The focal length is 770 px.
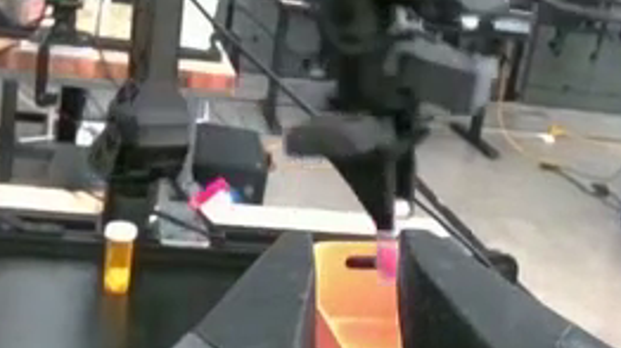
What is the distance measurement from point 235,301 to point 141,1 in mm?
677

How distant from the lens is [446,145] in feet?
14.549

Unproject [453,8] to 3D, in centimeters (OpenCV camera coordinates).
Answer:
(8.7, -10.2, 46.9)

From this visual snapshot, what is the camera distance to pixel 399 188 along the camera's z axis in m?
0.568

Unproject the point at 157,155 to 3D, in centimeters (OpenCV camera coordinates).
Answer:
(-15.2, -2.0, 76.2)

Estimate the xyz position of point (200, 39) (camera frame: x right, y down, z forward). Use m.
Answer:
(-0.270, -0.331, 1.864)

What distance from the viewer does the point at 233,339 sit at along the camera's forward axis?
0.241 ft

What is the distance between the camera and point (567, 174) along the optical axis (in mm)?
4252

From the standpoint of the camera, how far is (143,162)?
2.513ft

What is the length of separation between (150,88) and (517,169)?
3.756m

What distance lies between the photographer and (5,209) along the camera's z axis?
80.3 centimetres

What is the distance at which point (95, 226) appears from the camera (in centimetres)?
81.8

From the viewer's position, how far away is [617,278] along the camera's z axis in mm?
3026

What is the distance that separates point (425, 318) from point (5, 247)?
730 mm

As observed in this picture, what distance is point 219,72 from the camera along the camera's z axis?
1.743 metres
